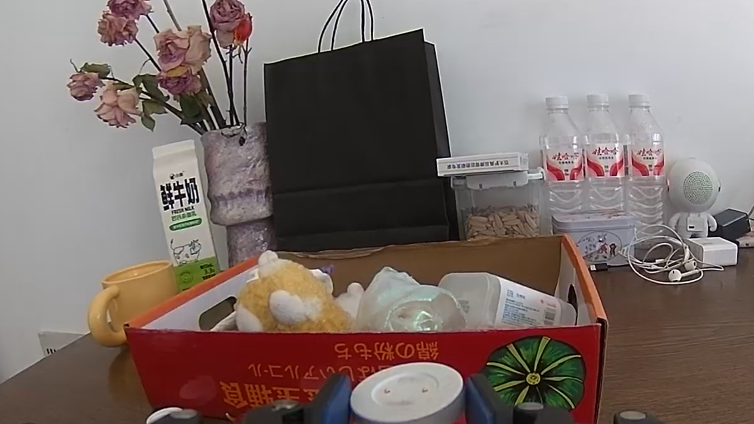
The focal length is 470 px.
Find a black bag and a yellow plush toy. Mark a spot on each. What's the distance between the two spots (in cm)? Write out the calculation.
Black bag: at (356, 119), depth ≈ 60.4 cm
Yellow plush toy: at (287, 295), depth ≈ 26.6 cm
Difference across the image ≈ 22.0 cm
Depth difference = 60.4 − 26.6 = 33.8 cm
Total distance = √(difference across the image² + depth difference²) = √(22.0² + 33.8²) = 40.3 cm
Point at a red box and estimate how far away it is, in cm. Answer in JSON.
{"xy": [213, 372], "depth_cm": 28.6}
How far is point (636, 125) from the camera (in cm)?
59.2
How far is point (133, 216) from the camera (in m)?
0.86
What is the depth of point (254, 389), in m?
0.28
